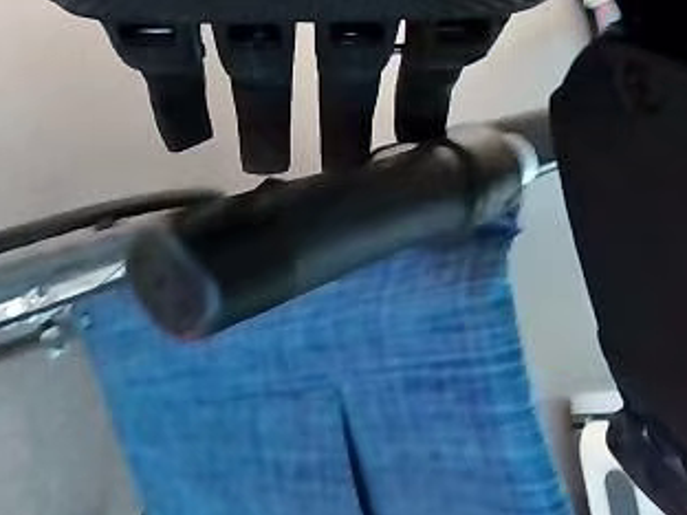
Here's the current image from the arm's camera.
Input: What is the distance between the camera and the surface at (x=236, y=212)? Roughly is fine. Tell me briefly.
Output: Roughly 5 in from the viewpoint.
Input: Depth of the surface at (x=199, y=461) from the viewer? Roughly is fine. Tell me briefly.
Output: Roughly 17 in.
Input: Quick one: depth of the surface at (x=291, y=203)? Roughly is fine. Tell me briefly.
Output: Roughly 5 in from the viewpoint.
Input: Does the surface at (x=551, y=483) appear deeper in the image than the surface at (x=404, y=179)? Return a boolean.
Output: True
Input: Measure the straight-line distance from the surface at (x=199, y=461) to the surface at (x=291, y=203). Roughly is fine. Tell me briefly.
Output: About 13 in apart.
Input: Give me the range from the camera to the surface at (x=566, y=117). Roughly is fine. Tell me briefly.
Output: Looks like 3 in.
